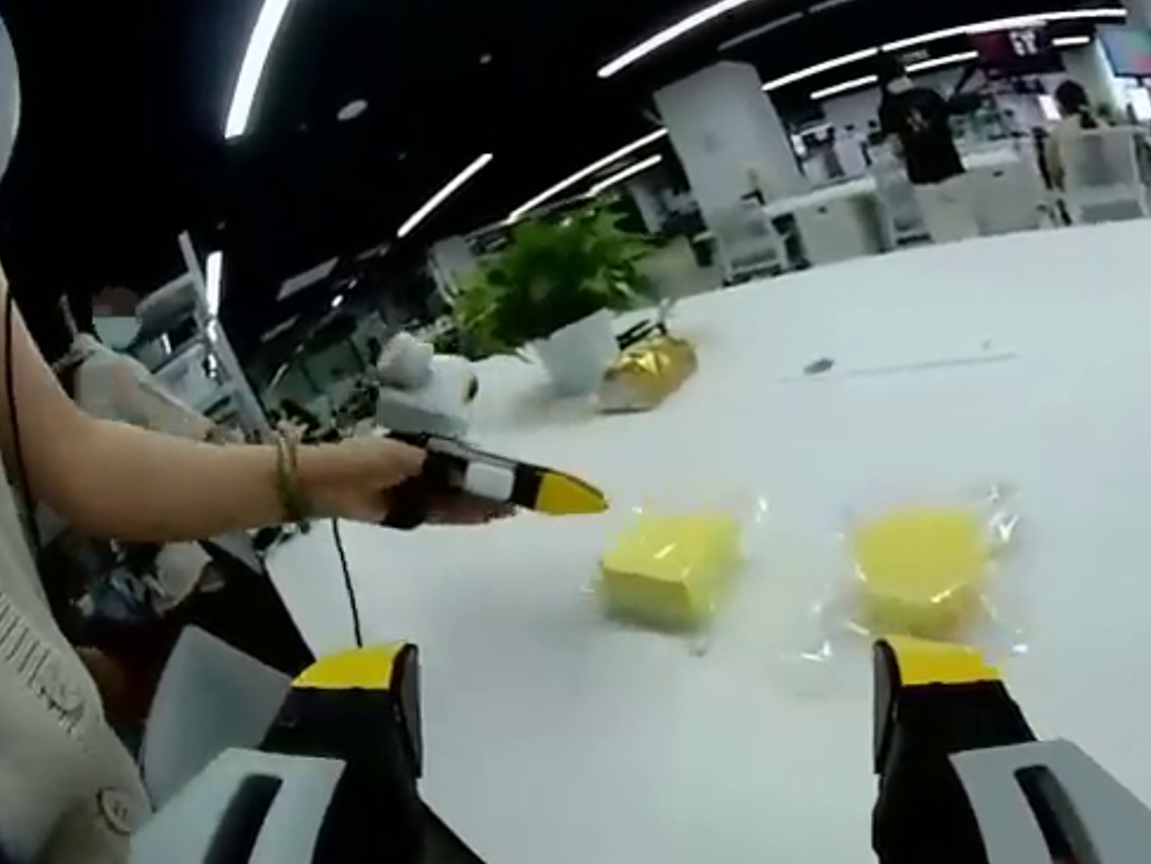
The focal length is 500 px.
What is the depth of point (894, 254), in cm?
95.1
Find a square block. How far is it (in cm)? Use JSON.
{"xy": [671, 564], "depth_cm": 32.1}
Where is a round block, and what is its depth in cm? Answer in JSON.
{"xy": [922, 564], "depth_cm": 23.0}
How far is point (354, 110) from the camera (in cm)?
286.0
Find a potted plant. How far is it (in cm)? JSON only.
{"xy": [560, 308], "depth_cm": 81.8}
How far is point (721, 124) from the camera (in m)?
4.564
